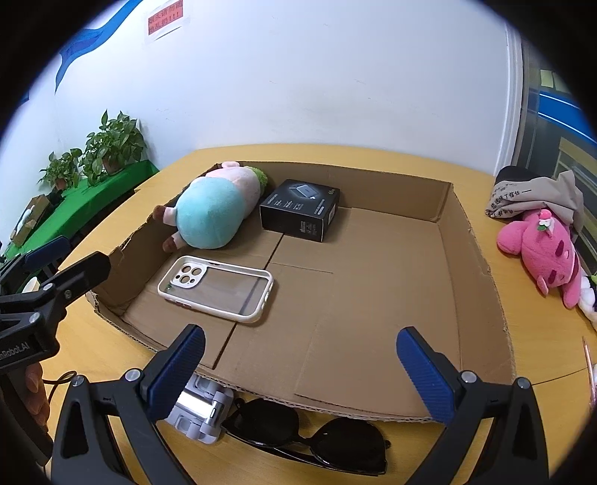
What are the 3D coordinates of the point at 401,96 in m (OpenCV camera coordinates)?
(0.349, -0.553, 0.585)

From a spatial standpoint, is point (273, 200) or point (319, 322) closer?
point (319, 322)

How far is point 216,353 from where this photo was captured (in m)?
0.216

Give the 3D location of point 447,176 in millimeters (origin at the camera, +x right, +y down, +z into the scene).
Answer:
(459, -252, 572)

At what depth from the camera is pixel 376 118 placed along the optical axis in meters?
0.670

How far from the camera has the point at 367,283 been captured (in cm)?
27.8

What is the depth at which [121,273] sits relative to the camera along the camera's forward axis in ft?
0.805

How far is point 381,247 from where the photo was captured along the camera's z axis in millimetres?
327

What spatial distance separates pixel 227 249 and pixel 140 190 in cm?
54.2

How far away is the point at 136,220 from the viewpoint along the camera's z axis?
45.3 centimetres

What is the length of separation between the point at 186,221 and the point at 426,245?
0.357 meters

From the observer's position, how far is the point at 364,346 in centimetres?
21.6

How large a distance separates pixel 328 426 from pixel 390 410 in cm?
6.2

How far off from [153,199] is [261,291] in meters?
0.491

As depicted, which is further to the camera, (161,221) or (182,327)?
(161,221)

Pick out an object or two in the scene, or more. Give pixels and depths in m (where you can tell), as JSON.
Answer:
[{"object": "pink plush", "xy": [544, 254]}, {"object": "sunglasses", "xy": [316, 437], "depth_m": 0.139}]

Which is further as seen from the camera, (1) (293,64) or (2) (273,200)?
(1) (293,64)

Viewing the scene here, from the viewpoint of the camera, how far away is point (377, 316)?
242 mm
